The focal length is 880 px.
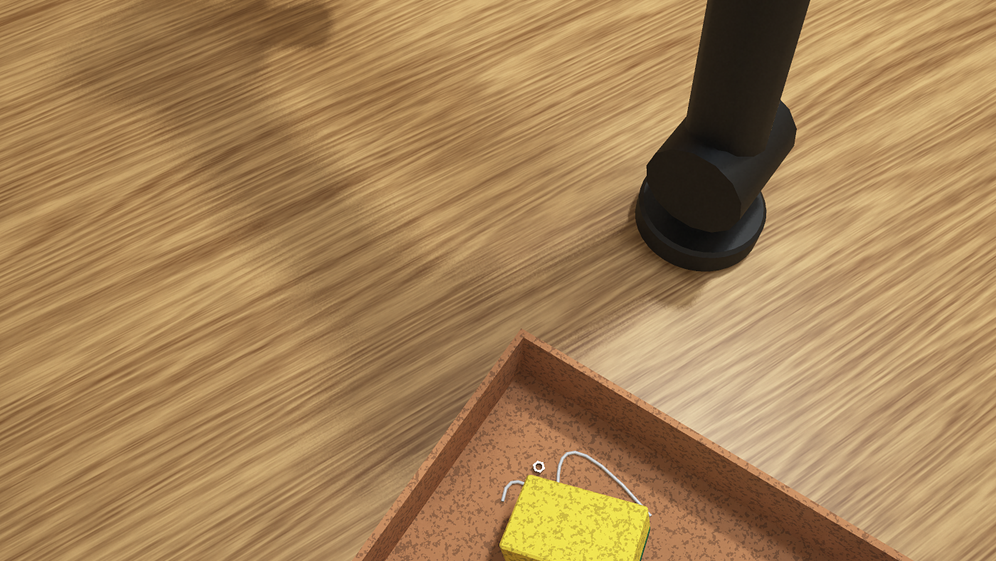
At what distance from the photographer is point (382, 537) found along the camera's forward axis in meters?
0.71

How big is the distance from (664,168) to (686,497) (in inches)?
12.04

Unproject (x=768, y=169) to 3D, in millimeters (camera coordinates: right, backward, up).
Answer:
(255, -827, 105)

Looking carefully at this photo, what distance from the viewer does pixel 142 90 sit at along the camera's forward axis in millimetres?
1031

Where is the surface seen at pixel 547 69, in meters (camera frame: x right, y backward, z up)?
(0.060, -1.060, 0.255)

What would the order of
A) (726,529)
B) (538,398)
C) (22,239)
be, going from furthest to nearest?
(22,239), (538,398), (726,529)

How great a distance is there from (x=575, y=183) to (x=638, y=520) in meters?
0.41

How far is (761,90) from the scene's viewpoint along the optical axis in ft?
2.40

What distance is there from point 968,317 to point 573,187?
42.9 centimetres

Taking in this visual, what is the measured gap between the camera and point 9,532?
2.534 feet

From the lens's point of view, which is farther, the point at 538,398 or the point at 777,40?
the point at 538,398

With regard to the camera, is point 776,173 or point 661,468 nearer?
point 661,468

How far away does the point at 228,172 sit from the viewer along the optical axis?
97.4 cm

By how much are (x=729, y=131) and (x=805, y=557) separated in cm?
38.0

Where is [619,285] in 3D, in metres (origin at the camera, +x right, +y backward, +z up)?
(0.126, -0.910, -0.006)

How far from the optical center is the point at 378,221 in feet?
3.10

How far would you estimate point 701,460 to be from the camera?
77.4 cm

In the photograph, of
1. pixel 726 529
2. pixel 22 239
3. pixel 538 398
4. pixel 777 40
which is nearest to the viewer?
pixel 777 40

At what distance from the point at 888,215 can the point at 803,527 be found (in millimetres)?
388

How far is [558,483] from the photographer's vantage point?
29.04 inches

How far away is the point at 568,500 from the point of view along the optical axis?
72.5 cm

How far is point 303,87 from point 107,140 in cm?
22.7
